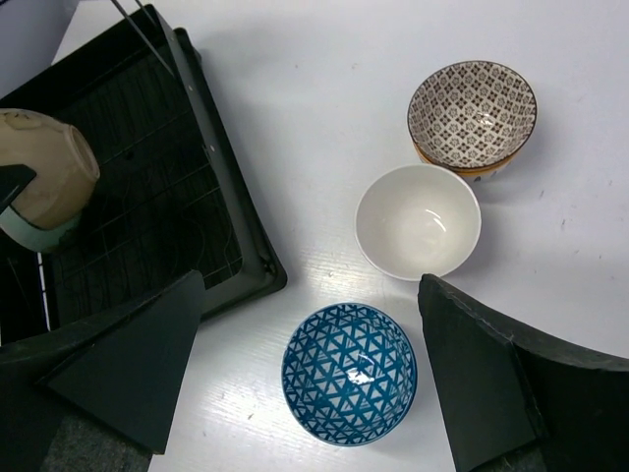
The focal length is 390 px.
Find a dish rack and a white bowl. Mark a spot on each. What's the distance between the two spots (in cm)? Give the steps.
Dish rack: pixel (169, 211), depth: about 49.1 cm
White bowl: pixel (418, 215), depth: about 41.1 cm
Offset across the image: about 29.7 cm
Depth offset = 49.1 - 41.1 = 8.0 cm
Distance = sqrt(offset across the image^2 + depth offset^2) = sqrt(29.7^2 + 8.0^2) = 30.8 cm
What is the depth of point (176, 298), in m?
0.124
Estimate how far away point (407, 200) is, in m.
0.404
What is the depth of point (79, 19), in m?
0.713
